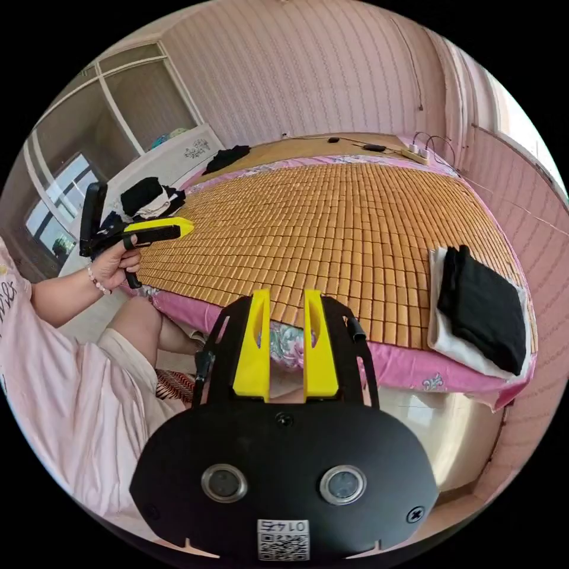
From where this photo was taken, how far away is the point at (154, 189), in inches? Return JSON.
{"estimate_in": 25.5}

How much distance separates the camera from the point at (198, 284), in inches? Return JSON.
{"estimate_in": 17.2}

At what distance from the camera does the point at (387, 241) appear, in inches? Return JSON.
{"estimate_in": 13.7}

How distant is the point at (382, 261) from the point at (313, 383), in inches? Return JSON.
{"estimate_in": 13.6}

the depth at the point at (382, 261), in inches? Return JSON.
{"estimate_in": 12.8}

